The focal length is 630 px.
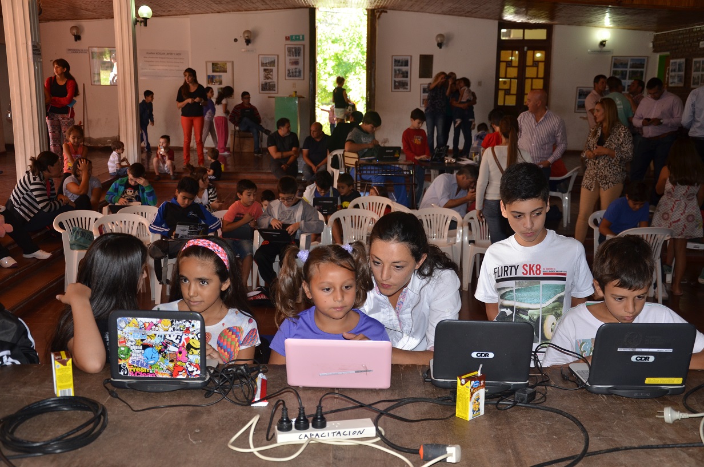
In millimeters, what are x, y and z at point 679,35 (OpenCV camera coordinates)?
(6011, -3621, 11625)

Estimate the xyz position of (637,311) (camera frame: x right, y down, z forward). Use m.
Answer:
(0.97, 0.27, 2.16)

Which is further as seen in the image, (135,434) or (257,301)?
(257,301)

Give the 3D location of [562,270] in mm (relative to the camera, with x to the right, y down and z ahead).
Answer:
(839, 149, 2531)

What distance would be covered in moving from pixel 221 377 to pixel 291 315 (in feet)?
1.44

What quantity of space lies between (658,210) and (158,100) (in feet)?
37.0

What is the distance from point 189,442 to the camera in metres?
1.62

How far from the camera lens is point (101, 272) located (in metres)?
2.34

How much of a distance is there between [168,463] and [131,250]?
105cm

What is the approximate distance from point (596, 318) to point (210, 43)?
12790 millimetres

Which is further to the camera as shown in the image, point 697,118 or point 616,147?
point 697,118

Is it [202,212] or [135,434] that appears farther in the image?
[202,212]

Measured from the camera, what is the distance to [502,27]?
44.9 ft

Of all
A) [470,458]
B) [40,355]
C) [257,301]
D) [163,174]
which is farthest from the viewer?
[163,174]

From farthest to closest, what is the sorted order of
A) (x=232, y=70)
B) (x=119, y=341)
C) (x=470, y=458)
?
1. (x=232, y=70)
2. (x=119, y=341)
3. (x=470, y=458)

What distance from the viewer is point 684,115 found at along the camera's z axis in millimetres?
7711

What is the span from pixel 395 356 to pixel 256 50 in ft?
40.6

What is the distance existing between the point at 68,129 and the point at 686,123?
7.85 metres

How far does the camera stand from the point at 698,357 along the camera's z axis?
6.86 feet

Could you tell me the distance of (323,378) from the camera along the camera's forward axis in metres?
1.87

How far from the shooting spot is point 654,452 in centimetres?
161

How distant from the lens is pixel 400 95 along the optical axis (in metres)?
14.0

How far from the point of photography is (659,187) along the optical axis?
5.89 metres
